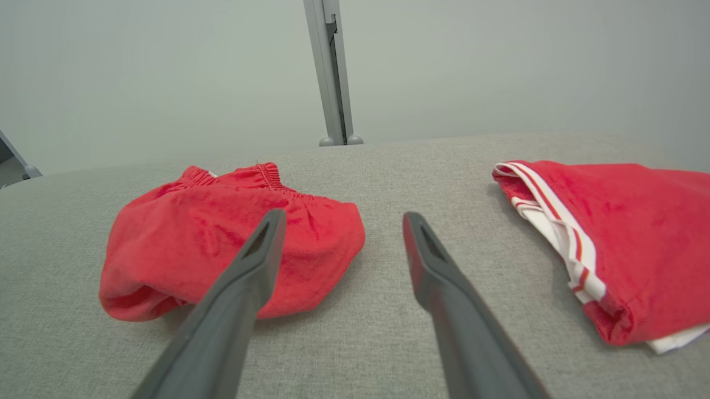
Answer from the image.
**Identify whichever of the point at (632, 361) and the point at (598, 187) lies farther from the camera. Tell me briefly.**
The point at (598, 187) is further.

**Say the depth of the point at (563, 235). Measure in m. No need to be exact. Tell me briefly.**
0.22 m.

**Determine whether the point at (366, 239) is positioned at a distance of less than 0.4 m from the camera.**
yes

